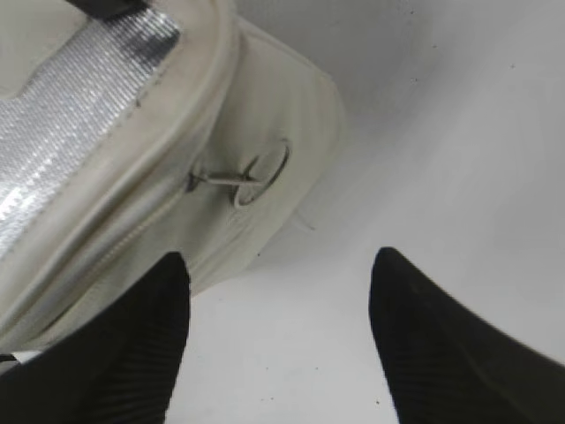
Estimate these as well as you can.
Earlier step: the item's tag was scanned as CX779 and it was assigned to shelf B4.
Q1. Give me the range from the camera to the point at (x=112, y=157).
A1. Its depth is about 106 millimeters.

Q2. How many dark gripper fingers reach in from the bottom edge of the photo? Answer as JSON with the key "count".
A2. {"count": 2}

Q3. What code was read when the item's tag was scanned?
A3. The tag was scanned as CX779.

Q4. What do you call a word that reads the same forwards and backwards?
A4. A palindrome

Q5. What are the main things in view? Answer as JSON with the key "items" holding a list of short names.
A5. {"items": ["beige bag-like item", "round ring", "pale surface", "dark gripper fingers"]}

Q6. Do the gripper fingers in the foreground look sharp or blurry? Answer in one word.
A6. Blurry

